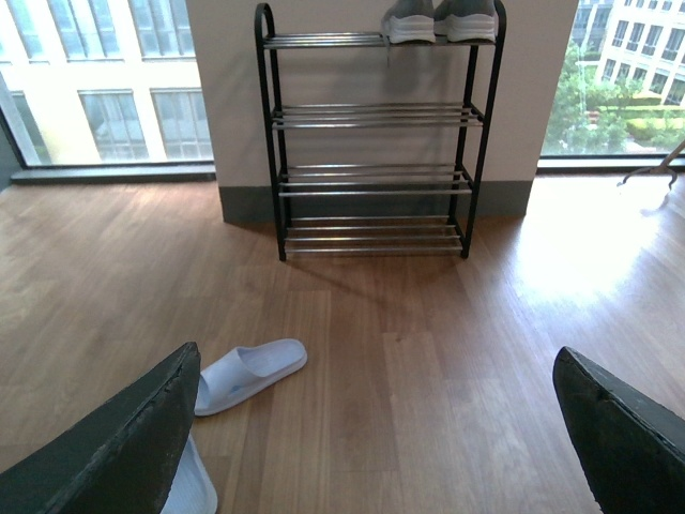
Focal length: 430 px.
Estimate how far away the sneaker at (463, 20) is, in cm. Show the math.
Actual size: about 11.2 cm
Endpoints: (435, 20), (493, 20)
Apparent size = 493 - 435 = 58 px
Depth = focal length * actual size / apparent size = 430 * 11.2 / 58 = 83.0 cm
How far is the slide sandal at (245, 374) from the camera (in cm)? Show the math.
Actual size: about 8.2 cm
Endpoints: (232, 350), (256, 392)
Apparent size = sqrt((256 - 232)^2 + (392 - 350)^2) = 48 px
Depth = focal length * actual size / apparent size = 430 * 8.2 / 48 = 73.5 cm
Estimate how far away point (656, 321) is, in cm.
89.1
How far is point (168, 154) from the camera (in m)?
1.59
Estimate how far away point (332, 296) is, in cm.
97.6
